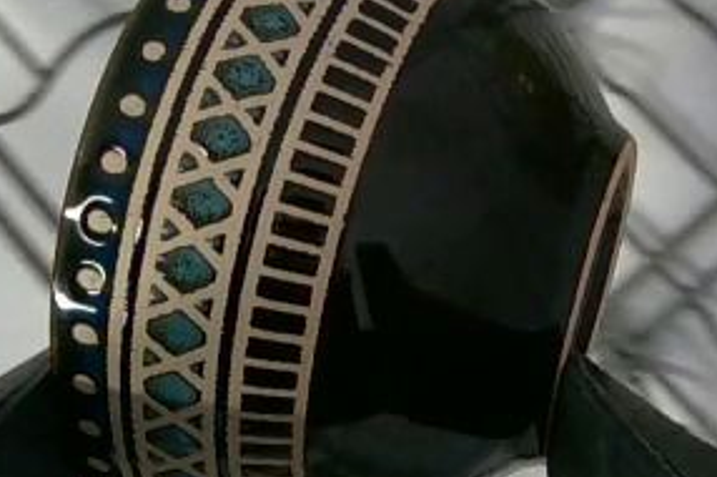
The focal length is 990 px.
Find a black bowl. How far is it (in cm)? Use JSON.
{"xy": [347, 197], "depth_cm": 11.5}
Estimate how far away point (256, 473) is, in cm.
12.3
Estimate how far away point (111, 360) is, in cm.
11.9
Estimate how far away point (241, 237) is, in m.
0.114
